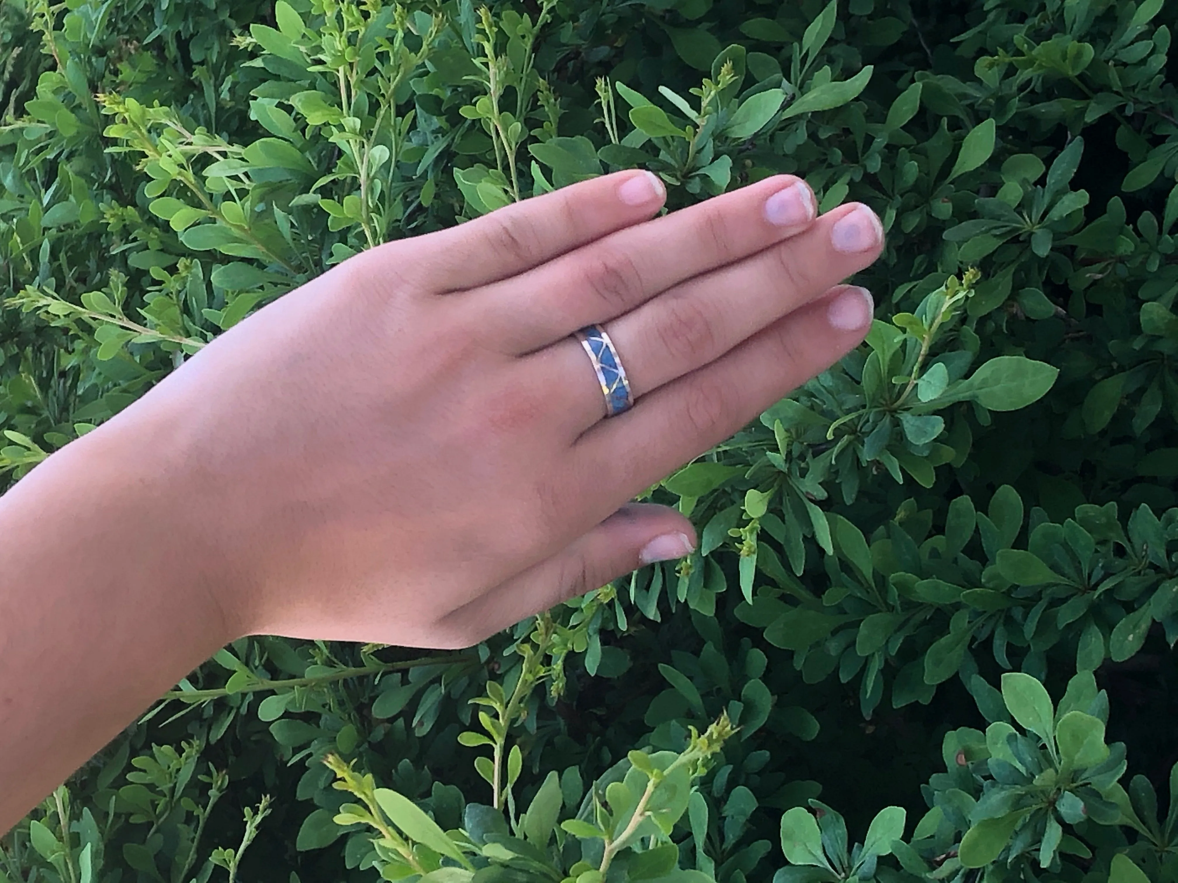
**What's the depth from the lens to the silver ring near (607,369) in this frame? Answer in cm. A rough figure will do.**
32 cm.

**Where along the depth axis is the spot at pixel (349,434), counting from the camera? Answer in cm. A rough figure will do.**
31 cm.

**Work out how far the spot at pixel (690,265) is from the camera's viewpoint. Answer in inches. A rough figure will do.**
13 in.

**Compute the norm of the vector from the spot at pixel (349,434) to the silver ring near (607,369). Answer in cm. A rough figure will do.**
6 cm.

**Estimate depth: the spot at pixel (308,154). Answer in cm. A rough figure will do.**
38 cm.

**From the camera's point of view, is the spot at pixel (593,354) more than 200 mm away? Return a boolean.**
True

